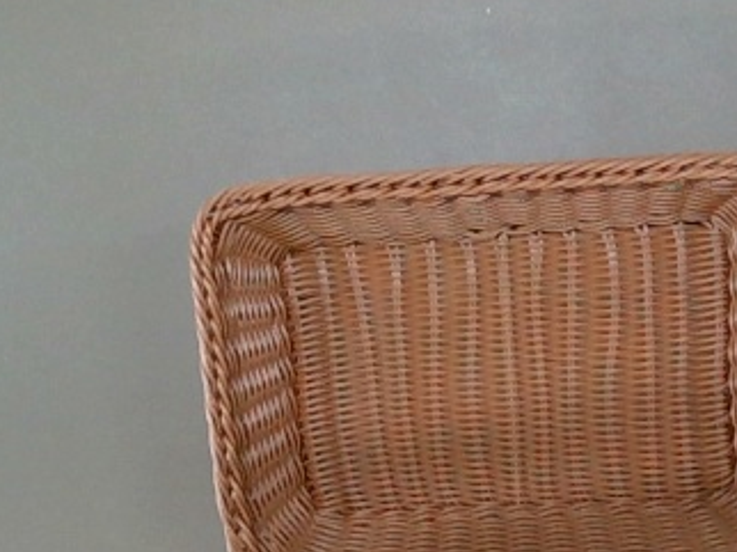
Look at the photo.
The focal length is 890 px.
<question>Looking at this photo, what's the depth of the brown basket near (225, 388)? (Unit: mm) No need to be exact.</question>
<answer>515 mm</answer>
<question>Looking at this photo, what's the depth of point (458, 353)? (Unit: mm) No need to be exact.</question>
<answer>550 mm</answer>
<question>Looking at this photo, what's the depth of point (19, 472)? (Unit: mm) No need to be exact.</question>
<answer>601 mm</answer>
